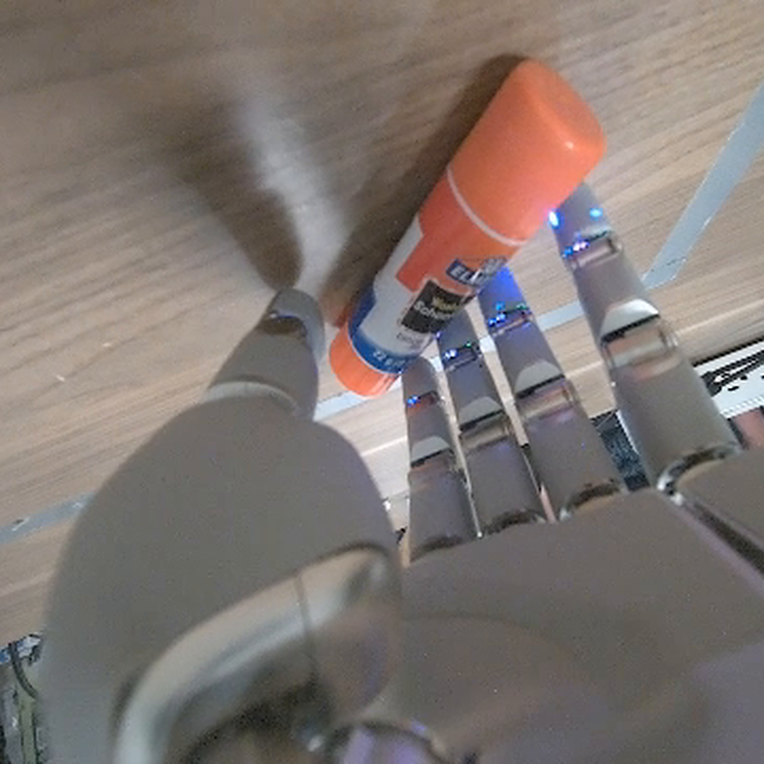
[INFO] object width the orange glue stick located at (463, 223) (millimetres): 25
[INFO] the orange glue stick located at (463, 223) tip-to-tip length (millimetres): 102
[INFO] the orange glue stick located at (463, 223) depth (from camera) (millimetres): 115
